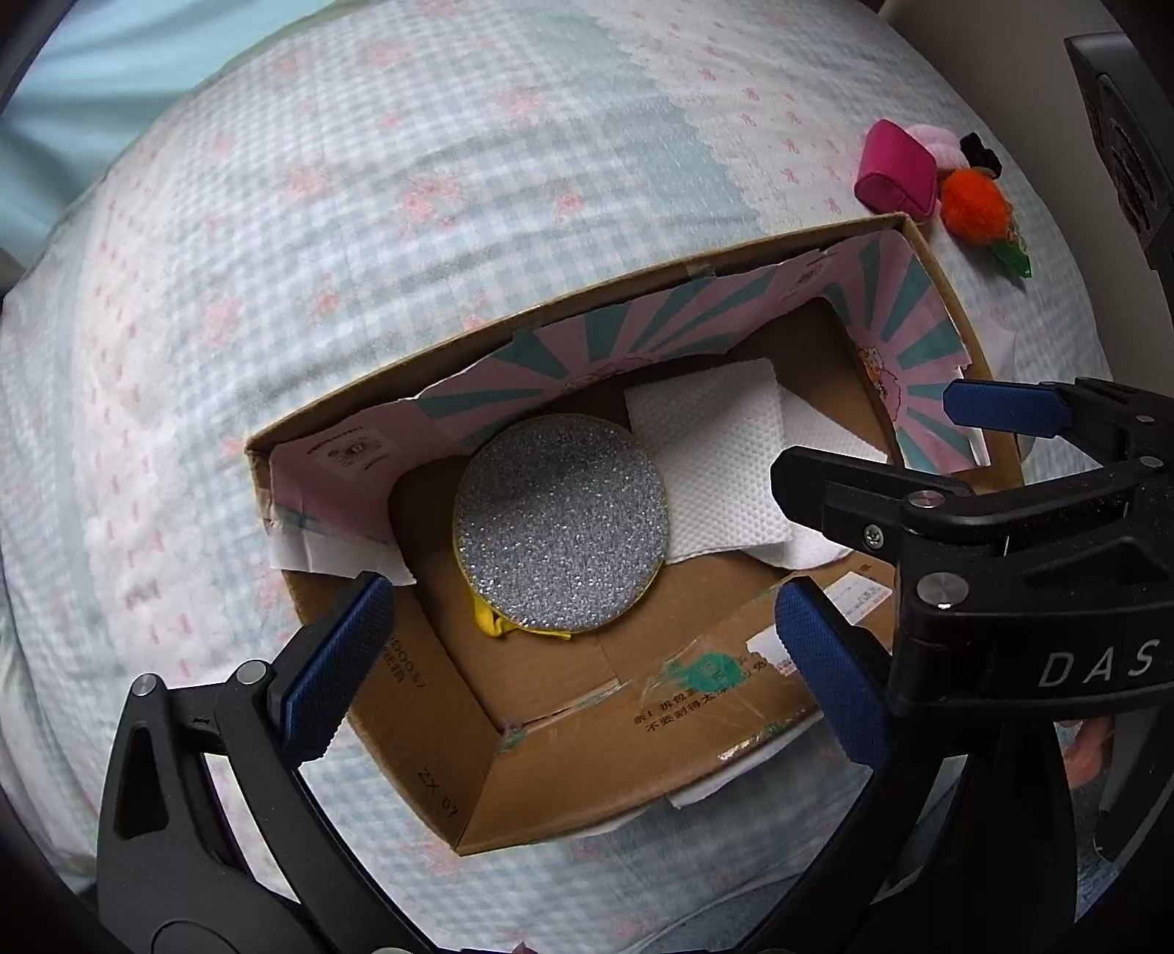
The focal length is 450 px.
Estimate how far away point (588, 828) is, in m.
0.123
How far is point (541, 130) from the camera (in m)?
0.256
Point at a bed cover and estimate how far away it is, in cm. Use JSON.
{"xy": [401, 177], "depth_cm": 24.5}
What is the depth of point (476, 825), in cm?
12.6
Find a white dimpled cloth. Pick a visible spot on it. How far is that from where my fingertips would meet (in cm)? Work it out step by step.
Where the fingertips would meet: at (588, 567), depth ≈ 13.1 cm
White dimpled cloth: at (711, 428), depth ≈ 23.5 cm
Ahead = object depth − fingertip depth = 23.5 − 13.1 = 10.4 cm
Right of the fingertips ≈ 6.5 cm
Down from the fingertips ≈ -4.6 cm
Distance = √(ahead² + right² + down²) = √(10.4² + 6.5² + (-4.6)²) = 13.1 cm
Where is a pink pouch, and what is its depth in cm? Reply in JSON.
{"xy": [899, 170], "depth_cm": 24.3}
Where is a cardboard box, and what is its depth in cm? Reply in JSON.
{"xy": [519, 737], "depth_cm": 19.4}
